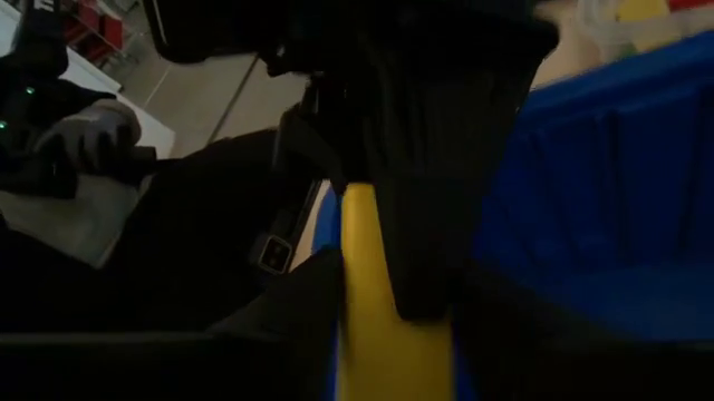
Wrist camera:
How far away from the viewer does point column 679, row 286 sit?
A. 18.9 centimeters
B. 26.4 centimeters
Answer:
B. 26.4 centimeters
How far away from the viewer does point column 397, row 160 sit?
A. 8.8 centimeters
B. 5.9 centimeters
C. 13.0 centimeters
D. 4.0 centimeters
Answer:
A. 8.8 centimeters
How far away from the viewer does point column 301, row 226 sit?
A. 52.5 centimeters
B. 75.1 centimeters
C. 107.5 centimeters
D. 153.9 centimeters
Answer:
A. 52.5 centimeters
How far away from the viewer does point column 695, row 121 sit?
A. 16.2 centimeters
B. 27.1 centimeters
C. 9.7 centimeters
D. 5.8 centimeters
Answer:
A. 16.2 centimeters
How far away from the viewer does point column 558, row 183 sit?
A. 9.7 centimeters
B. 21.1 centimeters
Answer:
B. 21.1 centimeters
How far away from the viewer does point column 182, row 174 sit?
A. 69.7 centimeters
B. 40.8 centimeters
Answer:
A. 69.7 centimeters
